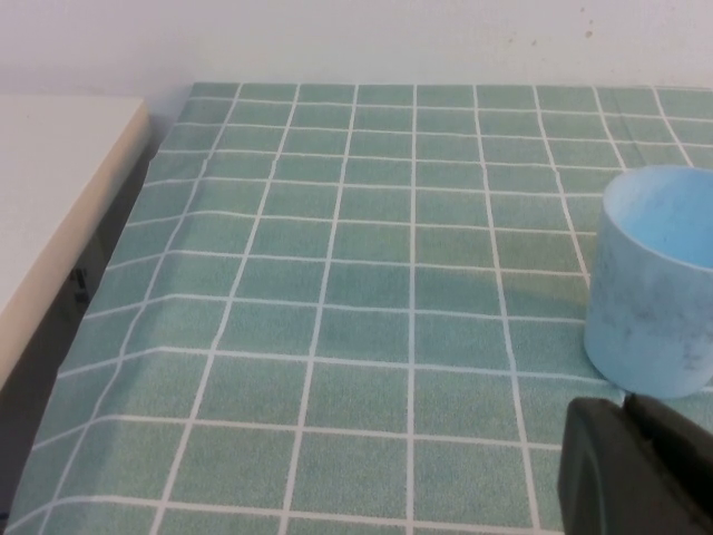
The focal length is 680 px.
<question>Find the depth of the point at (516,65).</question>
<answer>Approximately 58.6 cm.</answer>
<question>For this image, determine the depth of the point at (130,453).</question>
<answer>Its depth is about 28.8 cm.</answer>
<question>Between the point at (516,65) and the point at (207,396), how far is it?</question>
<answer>That's roughly 41.6 cm.</answer>
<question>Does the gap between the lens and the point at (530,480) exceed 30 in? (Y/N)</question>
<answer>N.</answer>
